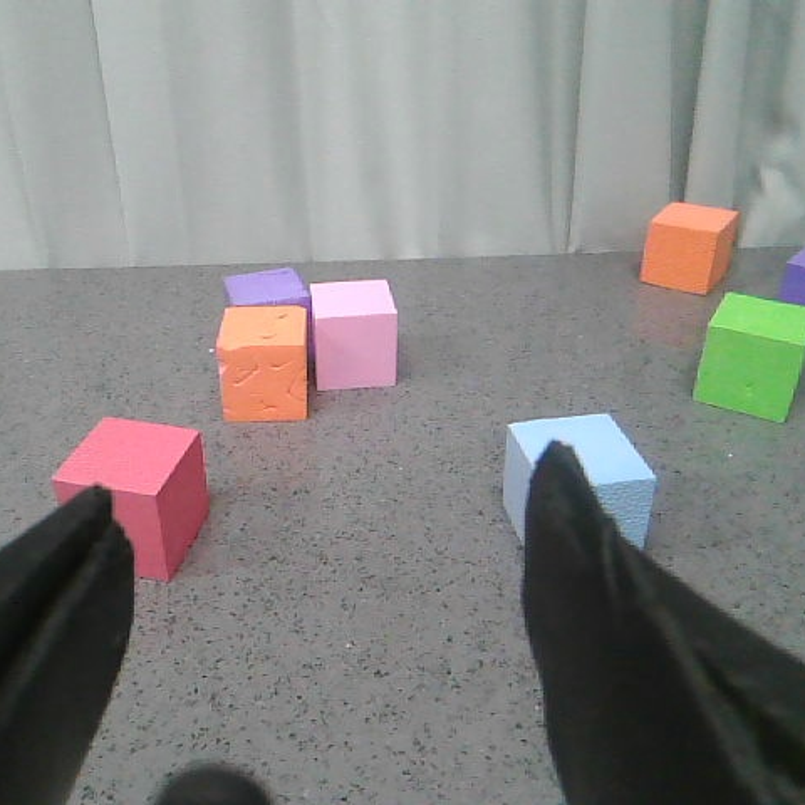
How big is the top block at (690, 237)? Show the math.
Real size ≈ 7.9 cm
Edges: (680, 289), (697, 205)
Size in pixels = √((697 - 680)² + (289 - 205)²) = 86 px
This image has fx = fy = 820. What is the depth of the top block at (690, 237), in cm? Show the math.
Distance = focal length × real size / size in pixels = 820 × 7.9 / 86 = 75.3 cm
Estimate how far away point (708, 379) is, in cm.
57.9
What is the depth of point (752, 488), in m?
0.50
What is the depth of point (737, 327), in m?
0.56
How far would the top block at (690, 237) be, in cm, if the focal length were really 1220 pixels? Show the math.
Distance = focal length × real size / size in pixels = 1220 × 7.9 / 86 = 112.1 cm
